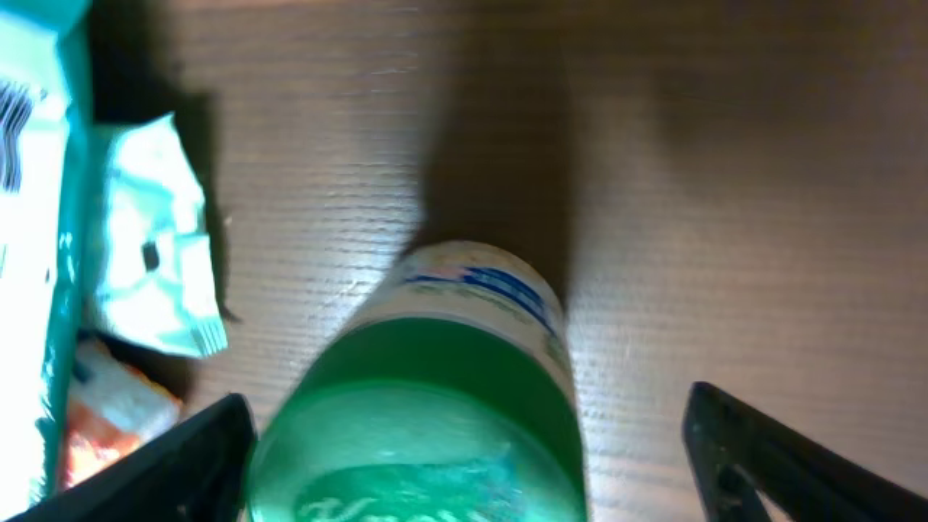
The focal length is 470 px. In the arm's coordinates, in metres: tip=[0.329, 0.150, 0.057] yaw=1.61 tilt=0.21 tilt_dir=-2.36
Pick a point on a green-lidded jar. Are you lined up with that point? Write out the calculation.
Green-lidded jar: pixel (424, 434)
Where the gripper would land: (458, 431)
Gap right in the image ≈ -0.003 m
Gap up in the image ≈ 0.012 m
Image right, in the arm's axes = (cos(yaw), sin(yaw)) = (cos(1.61), sin(1.61)) = (-0.039, 0.999)
Image up, in the arm's axes = (-sin(yaw), cos(yaw)) = (-0.999, -0.039)
Move = gap right × image right + gap up × image up = -0.003 × (-0.039, 0.999) + 0.012 × (-0.999, -0.039) = (-0.012, -0.003) m
New position = tip + move = (0.329, 0.150) + (-0.012, -0.003) = (0.317, 0.147) m
Distance to move = √((-0.012)² + (-0.003)²) = 0.012 m
Lined up (within 0.02 m)? 0.012 < 0.02, so yes
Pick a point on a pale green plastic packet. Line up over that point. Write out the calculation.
Pale green plastic packet: pixel (47, 180)
Where the gripper would land: (458, 431)
Gap right in the image ≈ -0.120 m
Gap up in the image ≈ 0.045 m
Image right, in the arm's axes = (cos(yaw), sin(yaw)) = (cos(1.61), sin(1.61)) = (-0.039, 0.999)
Image up, in the arm's axes = (-sin(yaw), cos(yaw)) = (-0.999, -0.039)
Move = gap right × image right + gap up × image up = -0.120 × (-0.039, 0.999) + 0.045 × (-0.999, -0.039) = (-0.040, -0.122) m
New position = tip + move = (0.329, 0.150) + (-0.040, -0.122) = (0.289, 0.028) m
Distance to move = √((-0.040)² + (-0.122)²) = 0.128 m
Already lined up (within 0.02 m)? 0.128 ≥ 0.02, so no
